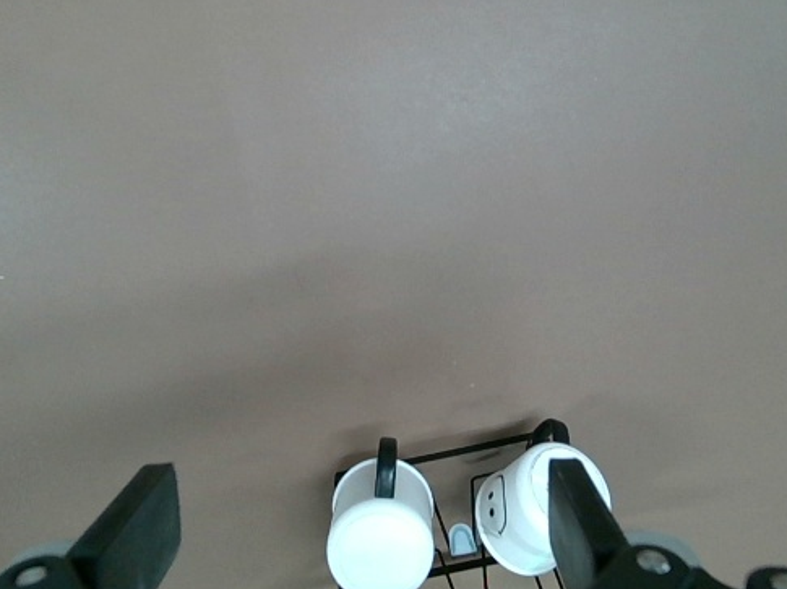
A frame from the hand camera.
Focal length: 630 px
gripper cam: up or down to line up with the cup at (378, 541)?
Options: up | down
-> down
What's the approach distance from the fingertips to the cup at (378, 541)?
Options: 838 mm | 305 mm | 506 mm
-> 305 mm
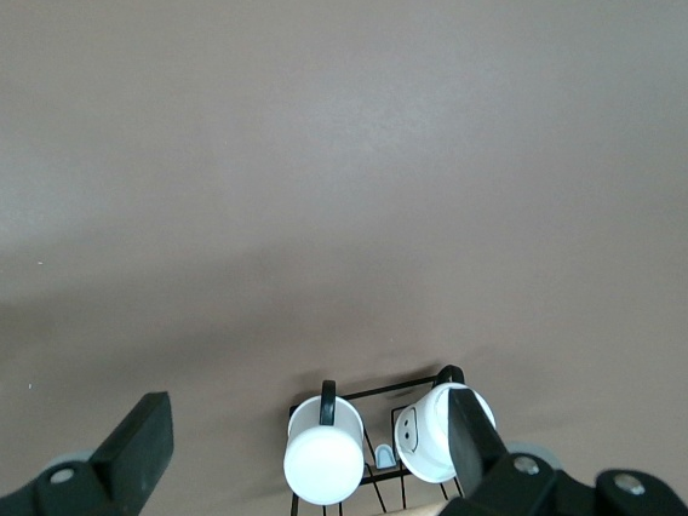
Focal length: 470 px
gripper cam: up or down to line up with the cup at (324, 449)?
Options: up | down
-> down
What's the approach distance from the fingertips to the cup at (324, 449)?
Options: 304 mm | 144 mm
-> 304 mm
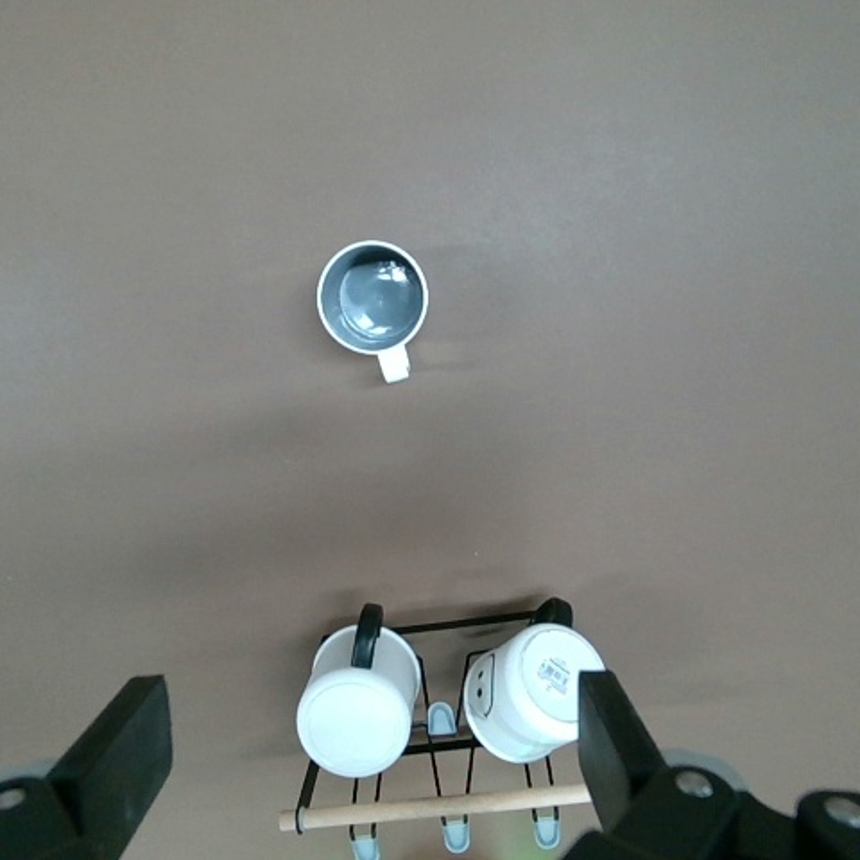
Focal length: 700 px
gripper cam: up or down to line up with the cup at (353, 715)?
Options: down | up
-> down
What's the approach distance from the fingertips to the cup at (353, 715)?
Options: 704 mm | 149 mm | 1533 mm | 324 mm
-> 324 mm
